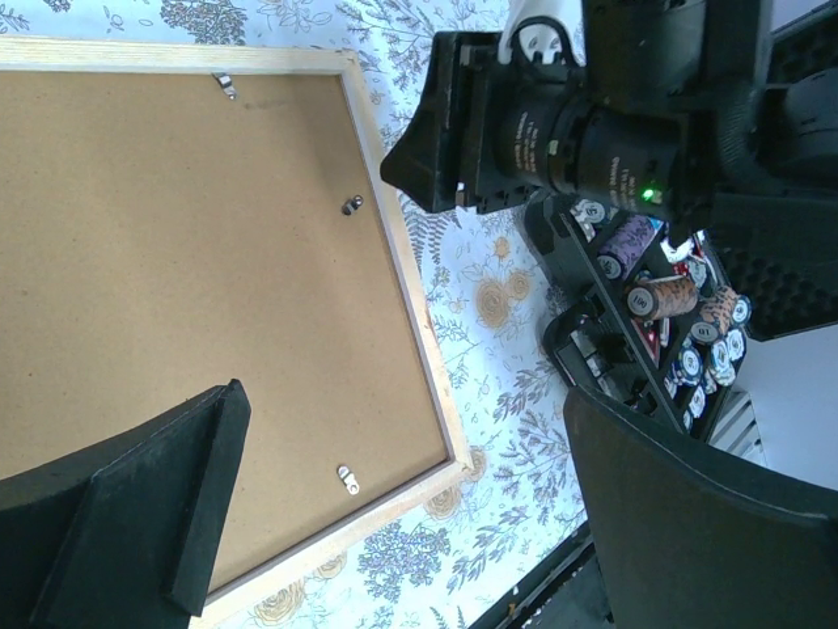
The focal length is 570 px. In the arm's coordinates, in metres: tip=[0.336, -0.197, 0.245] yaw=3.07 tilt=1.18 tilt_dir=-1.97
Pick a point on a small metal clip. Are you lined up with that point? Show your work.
Small metal clip: pixel (346, 475)
Spot straight below the gripper: (167, 410)
Gap right in the image: about 0.124 m
Gap up in the image: about -0.042 m
Image right, in the arm's axes = (cos(yaw), sin(yaw)) = (cos(3.07), sin(3.07)) = (-0.997, 0.072)
Image up, in the arm's axes = (-sin(yaw), cos(yaw)) = (-0.072, -0.997)
Move = gap right * image right + gap up * image up = 0.124 * (-0.997, 0.072) + (-0.042) * (-0.072, -0.997) = (-0.121, 0.051) m
Target = tip + move = (0.336, -0.197) + (-0.121, 0.051) = (0.215, -0.146) m
Distance to move = sqrt((-0.121)^2 + 0.051^2) = 0.131 m
Lined up (within 0.02 m)? 0.131 >= 0.02, so no
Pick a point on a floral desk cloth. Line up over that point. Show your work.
Floral desk cloth: pixel (423, 577)
Spot straight below the gripper: (167, 410)
Gap right in the image: about 0.196 m
Gap up in the image: about -0.122 m
Image right, in the arm's axes = (cos(yaw), sin(yaw)) = (cos(3.07), sin(3.07)) = (-0.997, 0.072)
Image up, in the arm's axes = (-sin(yaw), cos(yaw)) = (-0.072, -0.997)
Move = gap right * image right + gap up * image up = 0.196 * (-0.997, 0.072) + (-0.122) * (-0.072, -0.997) = (-0.187, 0.136) m
Target = tip + move = (0.336, -0.197) + (-0.187, 0.136) = (0.149, -0.061) m
Distance to move = sqrt((-0.187)^2 + 0.136^2) = 0.231 m
Lined up before moving (within 0.02 m)? 0.231 >= 0.02, so no
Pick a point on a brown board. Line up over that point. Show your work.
Brown board: pixel (114, 258)
Spot straight below the gripper: (167, 410)
Gap right in the image: about -0.036 m
Gap up in the image: about 0.085 m
Image right, in the arm's axes = (cos(yaw), sin(yaw)) = (cos(3.07), sin(3.07)) = (-0.997, 0.072)
Image up, in the arm's axes = (-sin(yaw), cos(yaw)) = (-0.072, -0.997)
Move = gap right * image right + gap up * image up = -0.036 * (-0.997, 0.072) + 0.085 * (-0.072, -0.997) = (0.030, -0.087) m
Target = tip + move = (0.336, -0.197) + (0.030, -0.087) = (0.366, -0.284) m
Distance to move = sqrt(0.030^2 + (-0.087)^2) = 0.092 m
Lined up before moving (within 0.02 m)? 0.092 >= 0.02, so no
